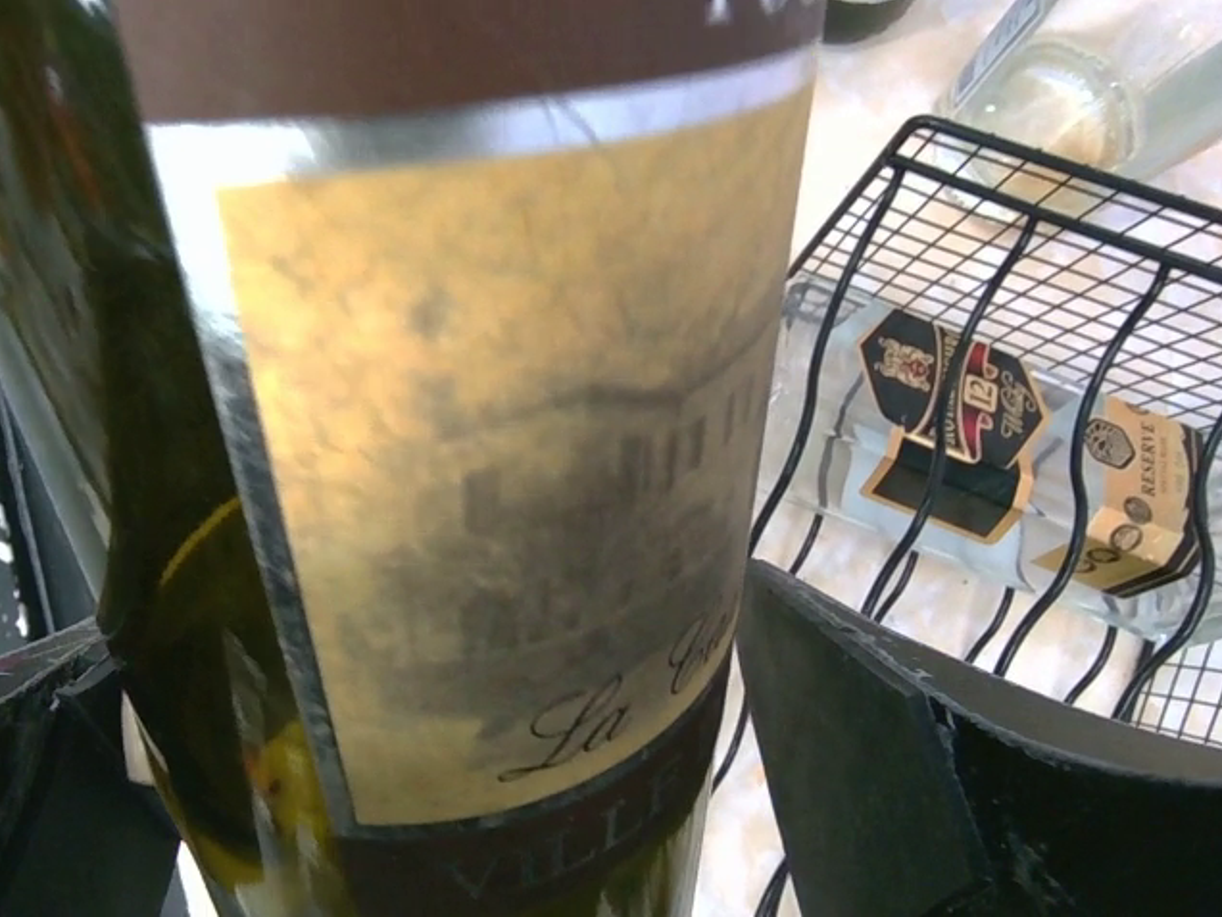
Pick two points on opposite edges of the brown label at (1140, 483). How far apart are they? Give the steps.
Actual size ≈ 6.4 cm
Opposite edges: (1133, 594), (1146, 412)
Apparent size = √((1146 - 1133)² + (594 - 412)²) = 182 px
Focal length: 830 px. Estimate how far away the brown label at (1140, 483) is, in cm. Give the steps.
Distance = focal length · actual size / apparent size = 830 · 6.4 / 182 = 29.2 cm
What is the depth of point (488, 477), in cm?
6.1
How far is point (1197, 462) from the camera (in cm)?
28.2
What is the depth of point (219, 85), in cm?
4.7
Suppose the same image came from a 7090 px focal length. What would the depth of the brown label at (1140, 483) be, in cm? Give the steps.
Distance = focal length · actual size / apparent size = 7090 · 6.4 / 182 = 249.3 cm
